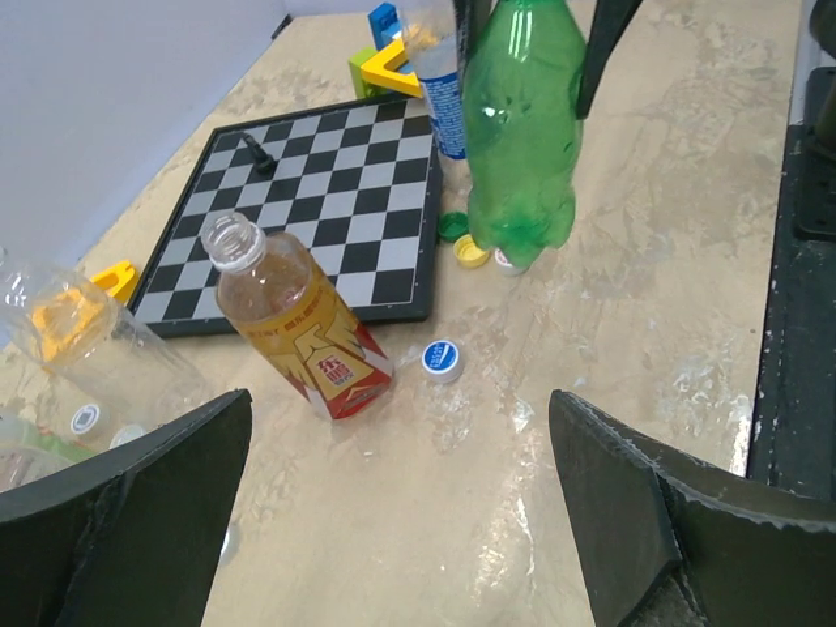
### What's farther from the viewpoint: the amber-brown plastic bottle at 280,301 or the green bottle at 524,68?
The amber-brown plastic bottle sits farther back.

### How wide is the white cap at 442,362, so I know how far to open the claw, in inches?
I'd put it at 1.1 in.

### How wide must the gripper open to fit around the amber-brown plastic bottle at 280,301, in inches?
I'd estimate 2.3 in.

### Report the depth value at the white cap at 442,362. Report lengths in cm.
38.4 cm from the camera.

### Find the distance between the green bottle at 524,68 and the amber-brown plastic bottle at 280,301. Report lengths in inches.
Around 6.7 in, point to point.

